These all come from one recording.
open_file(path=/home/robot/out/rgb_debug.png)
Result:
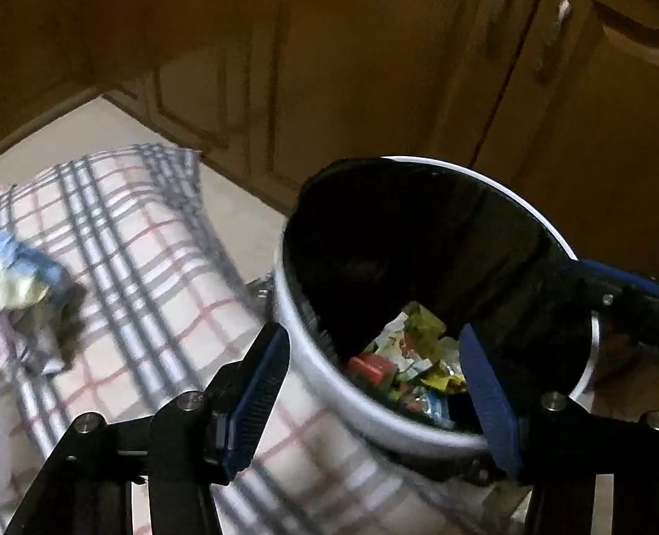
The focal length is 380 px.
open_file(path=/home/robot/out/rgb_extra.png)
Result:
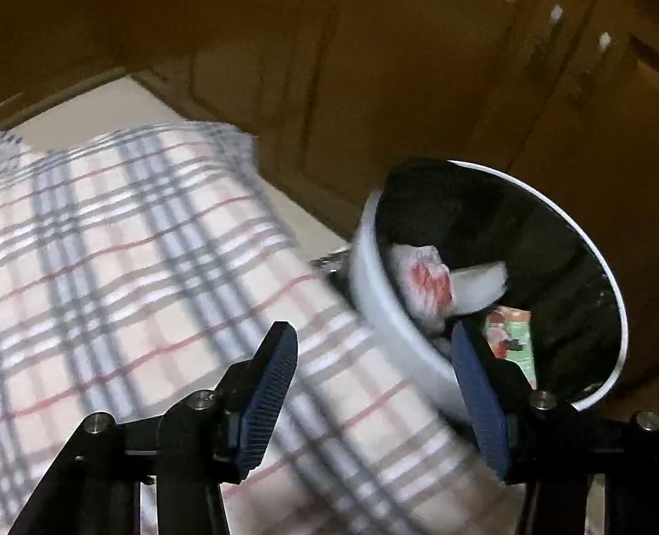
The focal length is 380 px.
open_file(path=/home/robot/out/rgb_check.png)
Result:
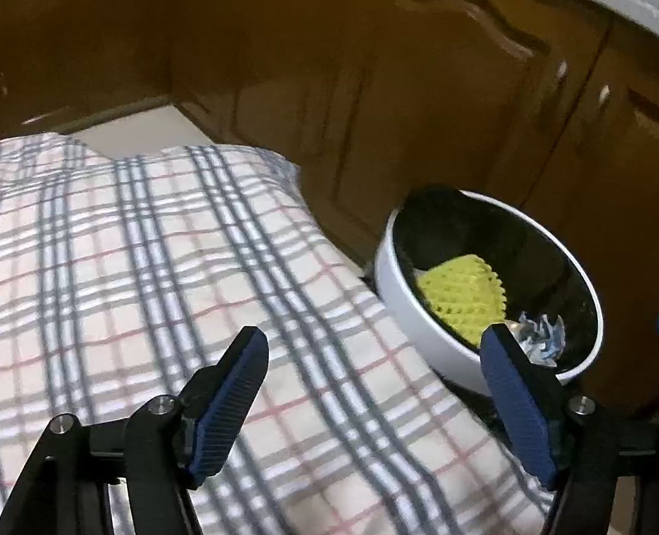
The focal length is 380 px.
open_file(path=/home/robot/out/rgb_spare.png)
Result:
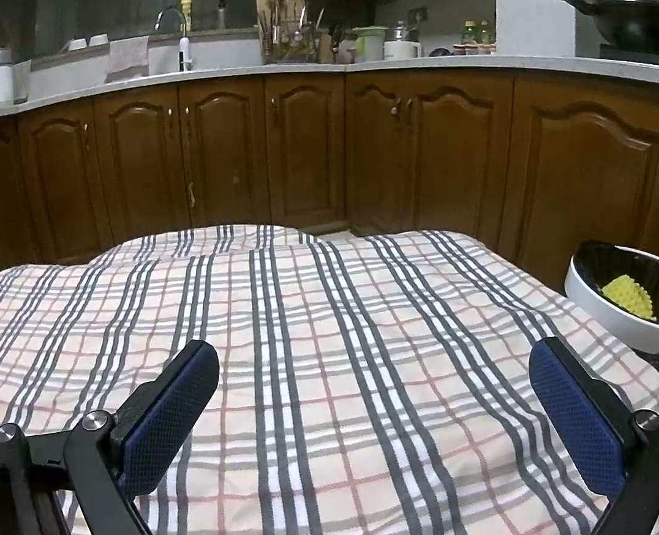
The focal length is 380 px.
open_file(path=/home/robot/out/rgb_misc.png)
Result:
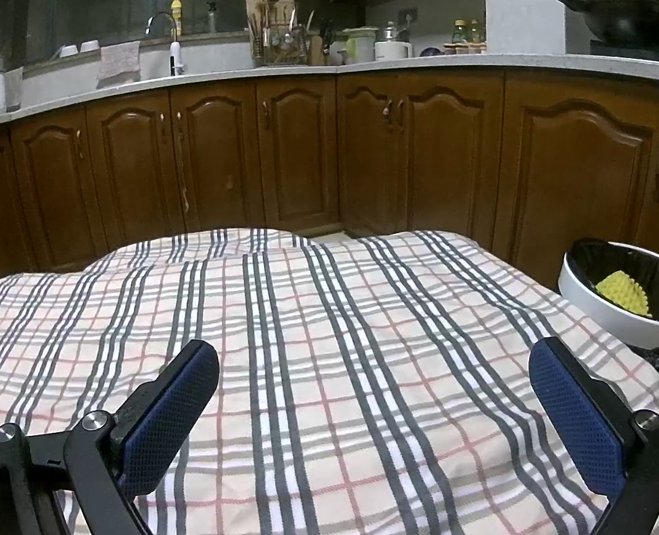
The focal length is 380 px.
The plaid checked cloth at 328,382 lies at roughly 11 inches from the camera.
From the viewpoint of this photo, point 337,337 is 13 inches away.
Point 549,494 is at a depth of 6 inches.
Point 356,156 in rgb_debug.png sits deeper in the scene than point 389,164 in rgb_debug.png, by 15 inches.
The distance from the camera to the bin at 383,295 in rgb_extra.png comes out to 7 inches.
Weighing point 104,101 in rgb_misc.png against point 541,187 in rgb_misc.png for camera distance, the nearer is point 541,187 in rgb_misc.png.
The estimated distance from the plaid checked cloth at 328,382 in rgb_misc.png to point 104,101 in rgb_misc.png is 55 inches.
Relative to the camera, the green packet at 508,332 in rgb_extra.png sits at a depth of 12 inches.
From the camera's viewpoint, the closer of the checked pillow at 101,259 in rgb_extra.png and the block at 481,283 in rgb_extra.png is the checked pillow.
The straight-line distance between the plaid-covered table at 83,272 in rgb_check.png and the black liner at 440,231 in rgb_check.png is 12 inches.
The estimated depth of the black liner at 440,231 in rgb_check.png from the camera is 13 inches.
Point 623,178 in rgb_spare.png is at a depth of 22 inches.
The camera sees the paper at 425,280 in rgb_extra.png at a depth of 10 inches.
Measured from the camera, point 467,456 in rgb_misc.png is 8 inches away.
